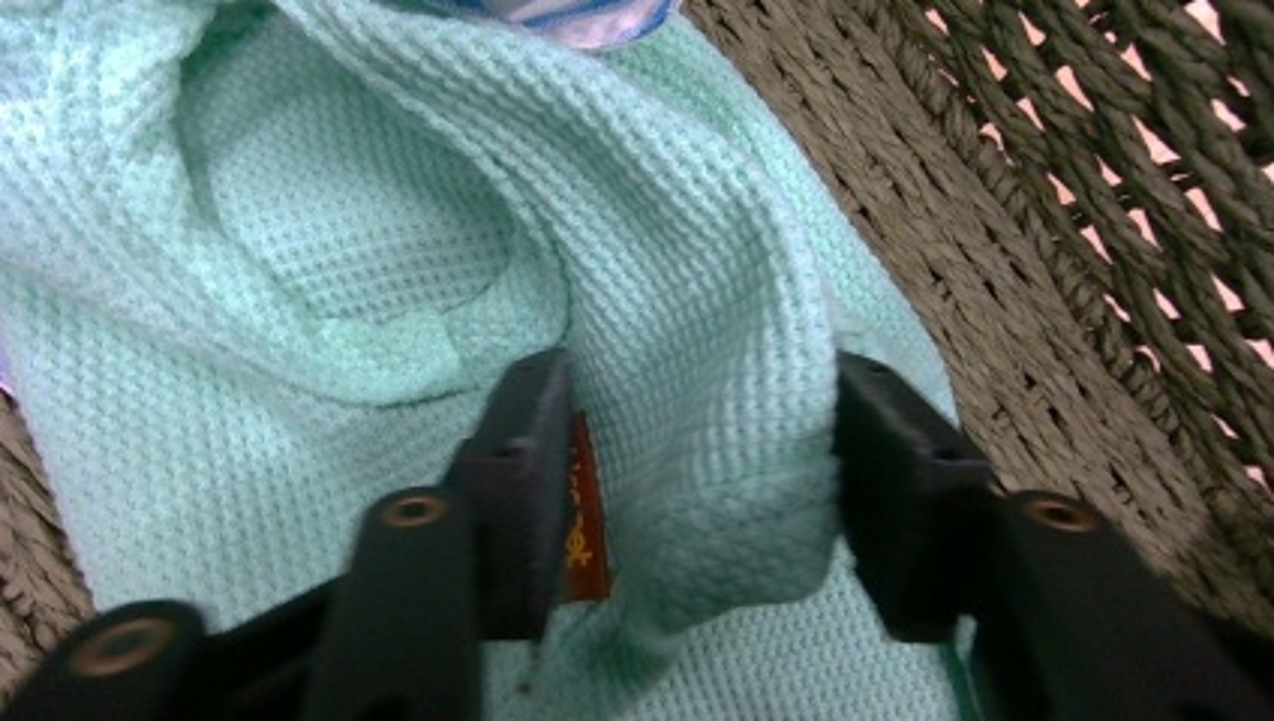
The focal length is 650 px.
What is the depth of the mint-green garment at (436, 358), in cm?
9.9
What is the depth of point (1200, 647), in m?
0.05
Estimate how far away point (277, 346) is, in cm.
8.9
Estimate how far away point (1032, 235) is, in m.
0.13
